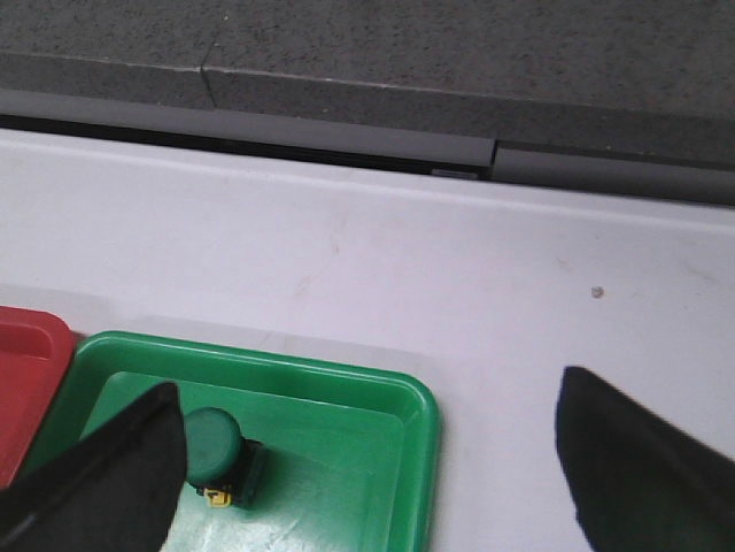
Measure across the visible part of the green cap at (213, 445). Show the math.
Physical size ≈ 3.6 cm
Edges: (211, 407), (215, 478)
Apparent size = √((215 - 211)² + (478 - 407)²) = 71 px
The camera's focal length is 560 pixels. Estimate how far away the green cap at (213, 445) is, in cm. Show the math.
Depth = focal length × physical size / apparent size = 560 × 3.6 / 71 = 28.4 cm
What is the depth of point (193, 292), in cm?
43.3
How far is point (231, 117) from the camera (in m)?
0.480
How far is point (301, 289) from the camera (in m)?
0.430
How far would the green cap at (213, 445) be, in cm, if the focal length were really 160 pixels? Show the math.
Depth = focal length × physical size / apparent size = 160 × 3.6 / 71 = 8.1 cm
